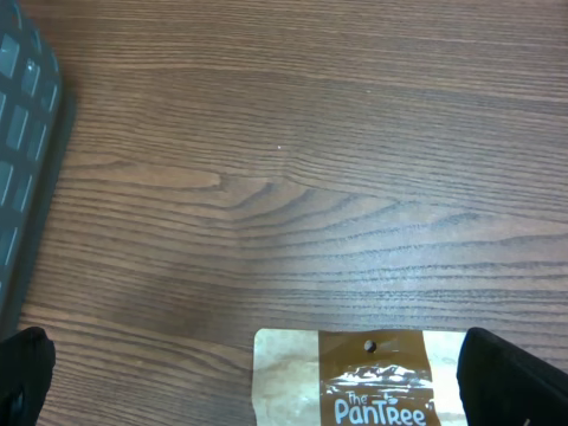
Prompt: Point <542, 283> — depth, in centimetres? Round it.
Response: About 27cm.

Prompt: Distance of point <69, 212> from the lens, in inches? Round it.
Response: The camera is 11in from point <69, 212>.

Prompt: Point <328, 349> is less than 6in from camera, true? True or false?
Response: false

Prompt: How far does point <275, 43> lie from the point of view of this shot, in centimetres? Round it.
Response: 31cm from the camera.

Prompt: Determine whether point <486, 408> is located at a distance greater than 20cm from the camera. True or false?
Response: false

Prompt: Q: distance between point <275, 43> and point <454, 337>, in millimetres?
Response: Just about 254mm.

